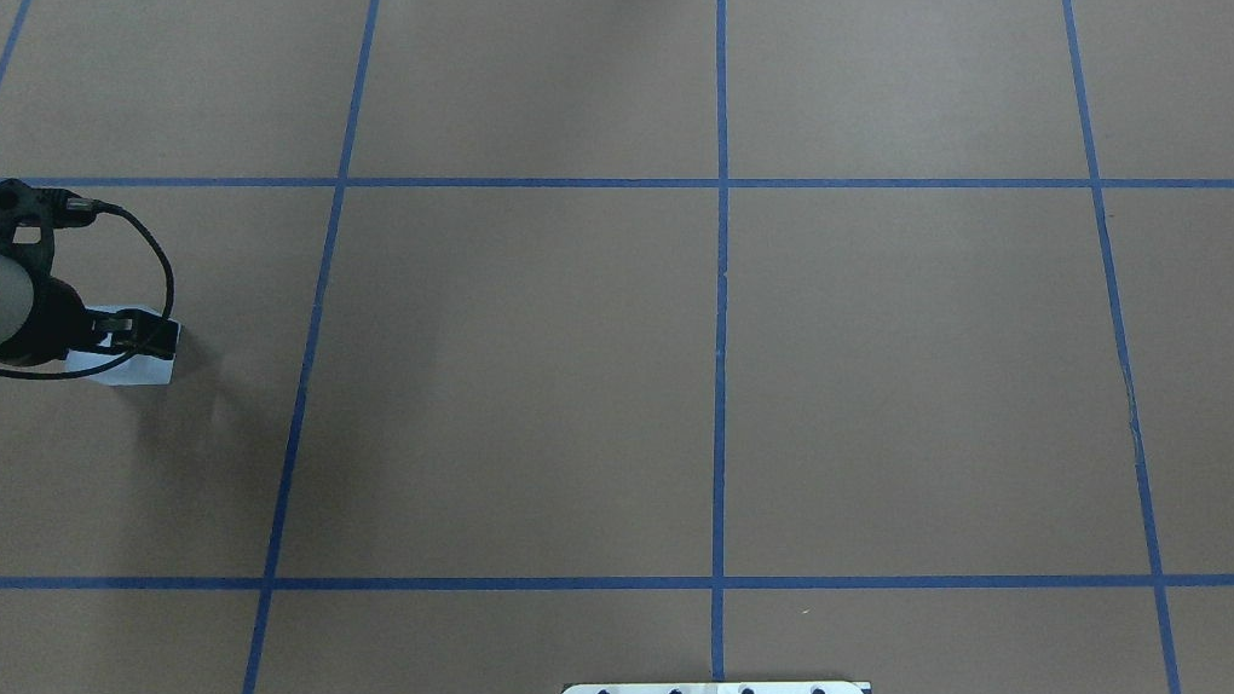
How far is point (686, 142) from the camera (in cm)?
92.0
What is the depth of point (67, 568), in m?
0.752
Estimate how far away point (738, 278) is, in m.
0.865
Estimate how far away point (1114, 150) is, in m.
0.926
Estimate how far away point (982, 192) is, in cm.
90.0
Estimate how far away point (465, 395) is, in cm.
81.9
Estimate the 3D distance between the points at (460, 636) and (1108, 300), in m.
0.693
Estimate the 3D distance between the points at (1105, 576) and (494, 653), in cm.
54.8
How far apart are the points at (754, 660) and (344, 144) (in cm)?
67.1
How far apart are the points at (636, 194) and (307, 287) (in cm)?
34.4
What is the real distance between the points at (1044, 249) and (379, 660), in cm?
74.0
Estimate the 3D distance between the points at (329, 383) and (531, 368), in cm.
19.5
